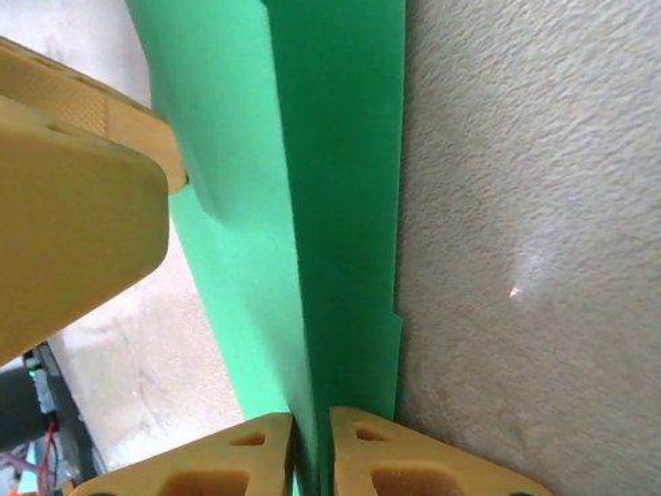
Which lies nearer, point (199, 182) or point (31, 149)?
point (31, 149)

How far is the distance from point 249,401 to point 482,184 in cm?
8.5

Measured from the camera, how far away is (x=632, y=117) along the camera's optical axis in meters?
0.050

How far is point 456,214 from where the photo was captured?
69 millimetres

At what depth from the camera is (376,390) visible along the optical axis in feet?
0.278

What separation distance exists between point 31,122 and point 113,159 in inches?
0.42

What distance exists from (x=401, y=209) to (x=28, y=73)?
0.320 feet

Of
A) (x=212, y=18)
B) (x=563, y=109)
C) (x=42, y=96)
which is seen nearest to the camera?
(x=563, y=109)

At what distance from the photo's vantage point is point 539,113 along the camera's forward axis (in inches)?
2.26

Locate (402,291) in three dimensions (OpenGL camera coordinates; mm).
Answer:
(11, -6, -80)

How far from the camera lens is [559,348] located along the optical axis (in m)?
0.061

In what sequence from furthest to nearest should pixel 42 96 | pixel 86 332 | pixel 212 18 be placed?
pixel 86 332, pixel 42 96, pixel 212 18

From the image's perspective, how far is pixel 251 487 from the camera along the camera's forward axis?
0.066 m

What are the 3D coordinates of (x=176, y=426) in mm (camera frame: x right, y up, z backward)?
(-56, -65, -190)

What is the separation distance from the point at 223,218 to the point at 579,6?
7.9cm

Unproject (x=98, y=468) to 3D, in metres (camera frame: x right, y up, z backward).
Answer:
(-0.167, -0.159, -0.373)

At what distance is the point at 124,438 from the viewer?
27.2 cm

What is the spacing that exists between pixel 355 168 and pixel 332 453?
44 mm

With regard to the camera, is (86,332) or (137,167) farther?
(86,332)

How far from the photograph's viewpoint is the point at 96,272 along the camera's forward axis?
68 mm

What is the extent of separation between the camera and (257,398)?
0.398ft
